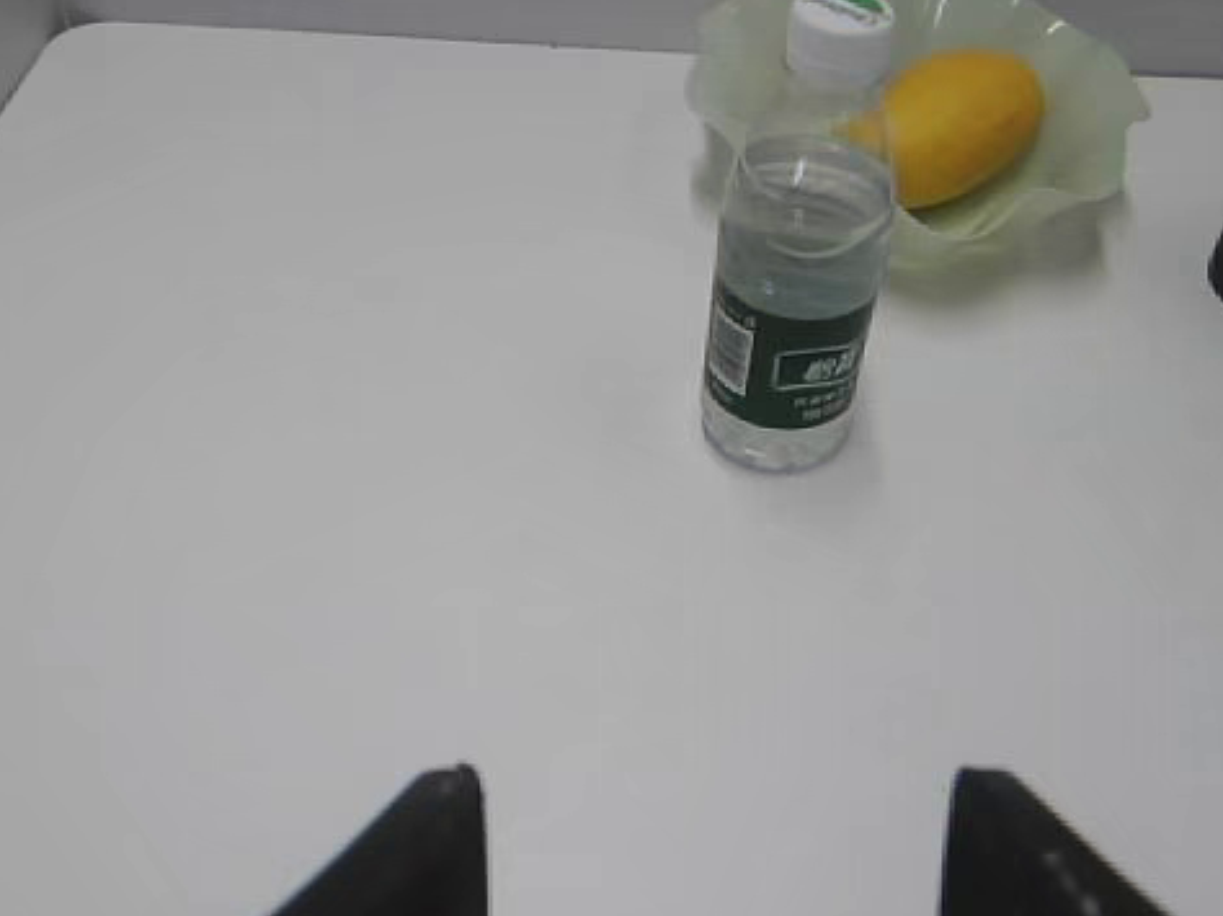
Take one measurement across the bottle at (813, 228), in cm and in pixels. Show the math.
True size: about 5.5 cm
Edge pixels: (724, 213), (887, 242)
Size in pixels = sqrt((887 - 724)^2 + (242 - 213)^2) = 166 px
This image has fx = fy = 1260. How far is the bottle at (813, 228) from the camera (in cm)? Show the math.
Distance = focal length * true size / size in pixels = 1260 * 5.5 / 166 = 41.7 cm
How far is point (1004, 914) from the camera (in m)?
0.10
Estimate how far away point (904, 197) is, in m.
0.57
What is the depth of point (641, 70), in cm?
67.9
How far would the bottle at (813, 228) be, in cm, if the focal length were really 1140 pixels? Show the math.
Distance = focal length * true size / size in pixels = 1140 * 5.5 / 166 = 37.8 cm
